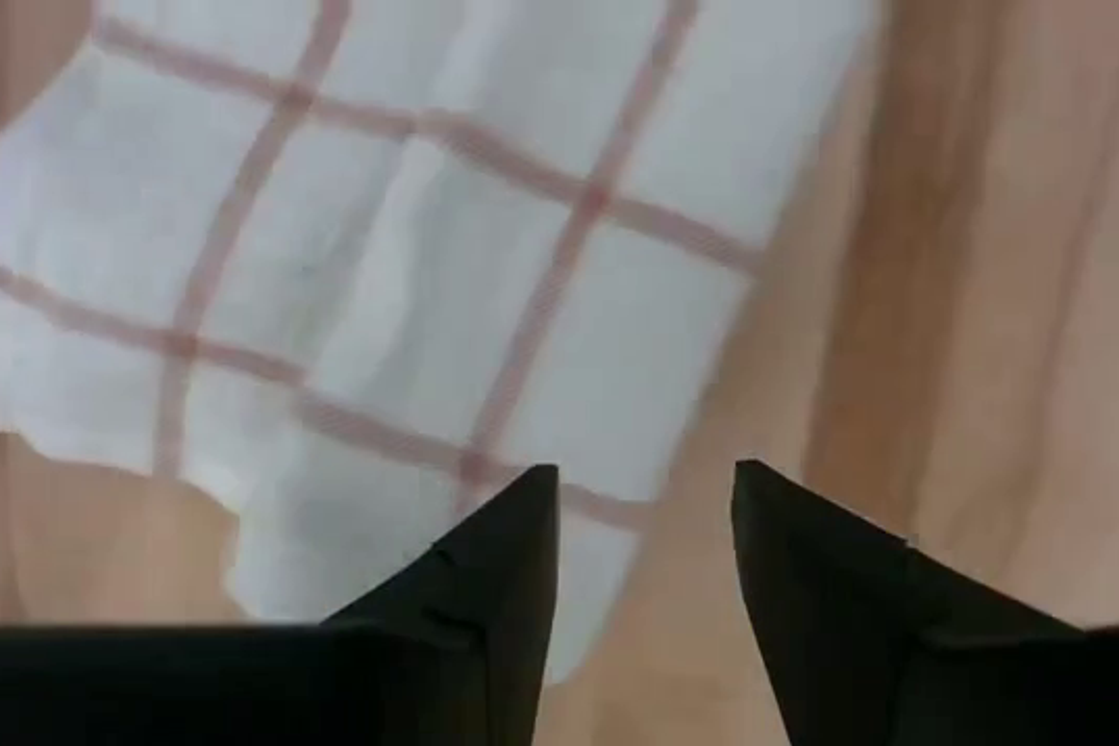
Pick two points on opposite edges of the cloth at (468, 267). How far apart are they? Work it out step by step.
Actual span ≈ 18.1 cm
Opposite edges: (53, 84), (708, 374)
Apparent span = √((708 - 53)² + (374 - 84)²) = 716 px
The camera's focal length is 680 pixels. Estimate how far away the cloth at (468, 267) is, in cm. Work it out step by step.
Distance from the camera = focal length · actual span / apparent span = 680 · 18.1 / 716 = 17.2 cm
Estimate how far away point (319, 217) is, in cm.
17.3
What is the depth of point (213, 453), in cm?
18.5
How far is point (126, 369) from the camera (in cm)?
18.4
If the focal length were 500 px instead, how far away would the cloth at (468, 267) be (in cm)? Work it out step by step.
Distance from the camera = focal length · actual span / apparent span = 500 · 18.1 / 716 = 12.6 cm
